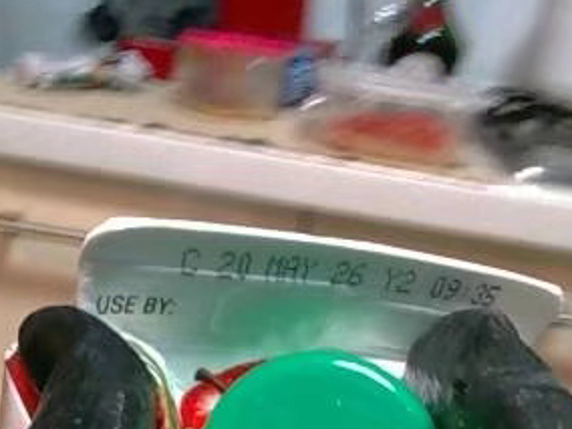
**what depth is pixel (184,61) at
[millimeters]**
approximately 710 millimeters

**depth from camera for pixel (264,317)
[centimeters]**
approximately 11 centimeters

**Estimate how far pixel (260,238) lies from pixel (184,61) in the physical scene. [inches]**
approximately 25 inches

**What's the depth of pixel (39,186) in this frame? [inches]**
approximately 24 inches

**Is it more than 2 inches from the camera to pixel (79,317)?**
yes

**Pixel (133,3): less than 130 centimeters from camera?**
yes

